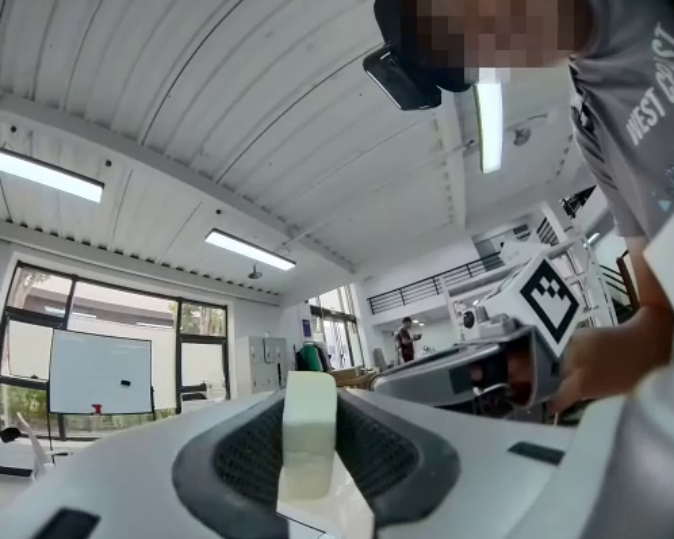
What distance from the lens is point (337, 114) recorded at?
4.721 feet

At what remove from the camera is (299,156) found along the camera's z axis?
1705 millimetres

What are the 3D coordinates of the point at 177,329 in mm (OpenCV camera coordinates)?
(-2618, 960, 2664)

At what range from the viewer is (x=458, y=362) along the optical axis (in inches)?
5.39

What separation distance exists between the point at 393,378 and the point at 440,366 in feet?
0.127

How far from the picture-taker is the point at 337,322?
5.554 meters

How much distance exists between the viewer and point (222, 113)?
1173 mm

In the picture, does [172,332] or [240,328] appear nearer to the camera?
[172,332]

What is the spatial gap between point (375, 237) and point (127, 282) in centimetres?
386.3

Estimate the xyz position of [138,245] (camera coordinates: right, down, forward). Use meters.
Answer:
(-2.598, -0.399, 1.978)

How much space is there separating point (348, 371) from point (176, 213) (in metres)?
4.065

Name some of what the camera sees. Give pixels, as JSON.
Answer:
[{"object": "whiteboard", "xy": [100, 375]}]

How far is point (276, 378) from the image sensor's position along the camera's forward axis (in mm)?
3226

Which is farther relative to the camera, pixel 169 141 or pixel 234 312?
pixel 234 312

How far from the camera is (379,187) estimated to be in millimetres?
2211

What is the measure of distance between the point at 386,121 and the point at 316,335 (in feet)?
15.077

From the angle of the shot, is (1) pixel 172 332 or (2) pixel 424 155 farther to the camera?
(1) pixel 172 332

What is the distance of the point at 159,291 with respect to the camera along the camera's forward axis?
2558mm
